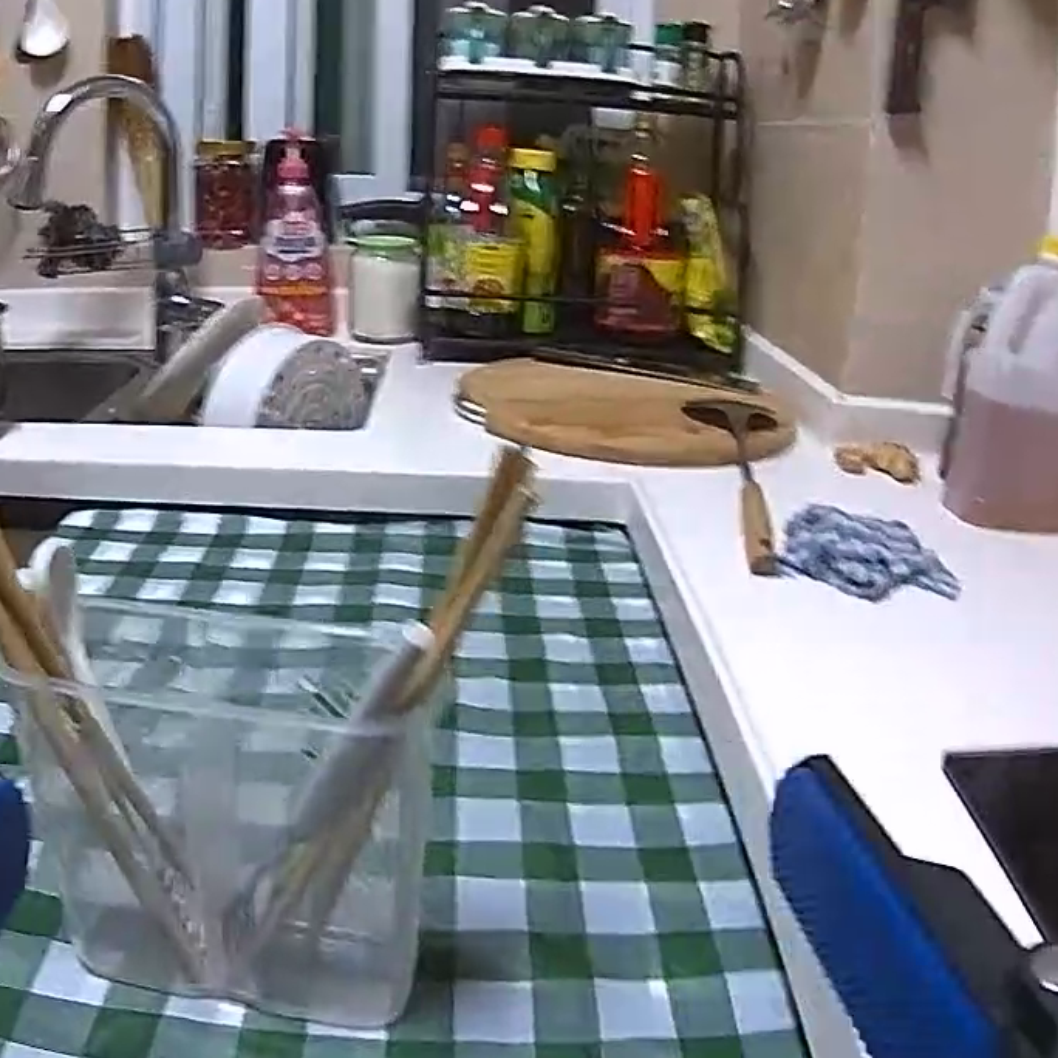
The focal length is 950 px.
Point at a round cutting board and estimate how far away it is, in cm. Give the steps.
Position in the image: (607, 416)
Edges: (458, 395), (793, 440)
Apparent span = √((793 - 458)² + (440 - 395)²) = 338 px
Actual span ≈ 33.5 cm
Distance from the camera = focal length · actual span / apparent span = 950 · 33.5 / 338 = 94.2 cm
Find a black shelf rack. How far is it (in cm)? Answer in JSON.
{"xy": [469, 95], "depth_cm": 110.8}
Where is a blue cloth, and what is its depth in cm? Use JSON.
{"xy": [863, 556], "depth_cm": 57.8}
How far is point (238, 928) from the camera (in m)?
0.33
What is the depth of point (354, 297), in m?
1.24
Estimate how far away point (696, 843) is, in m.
0.43
